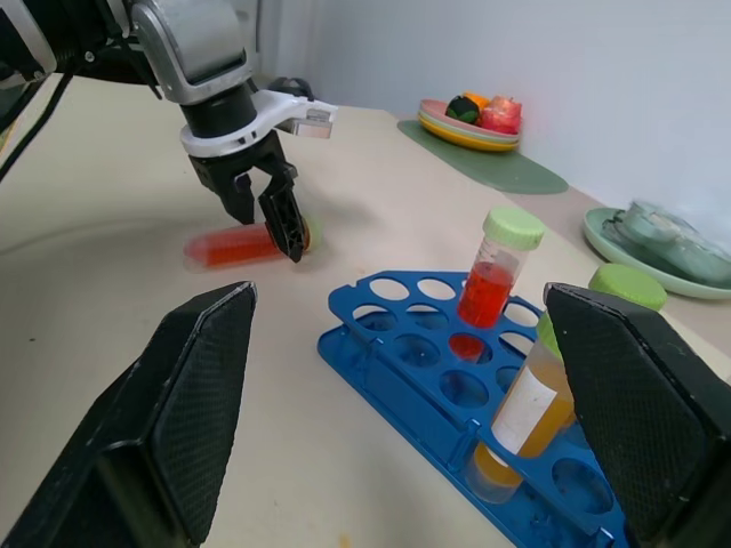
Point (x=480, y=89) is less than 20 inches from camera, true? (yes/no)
no
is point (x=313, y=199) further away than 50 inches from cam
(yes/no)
no
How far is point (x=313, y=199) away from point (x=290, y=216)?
Point (x=313, y=199) and point (x=290, y=216) sit about 6.1 inches from each other.
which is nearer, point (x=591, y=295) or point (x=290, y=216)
Checking point (x=591, y=295) against point (x=290, y=216), the one with less depth is point (x=591, y=295).
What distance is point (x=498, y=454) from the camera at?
Point (x=498, y=454) has a depth from the camera of 8.5 inches.
